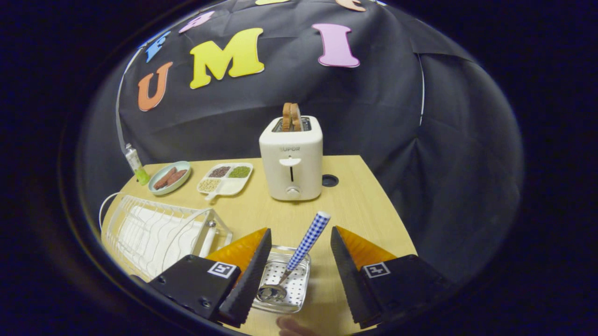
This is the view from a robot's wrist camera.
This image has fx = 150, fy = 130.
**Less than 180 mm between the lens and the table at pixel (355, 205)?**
No.

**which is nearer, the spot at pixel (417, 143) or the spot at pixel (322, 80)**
spot at pixel (322, 80)

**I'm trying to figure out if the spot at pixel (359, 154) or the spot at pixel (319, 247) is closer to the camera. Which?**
spot at pixel (319, 247)

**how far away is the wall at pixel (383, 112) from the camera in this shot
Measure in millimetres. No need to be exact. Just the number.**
523

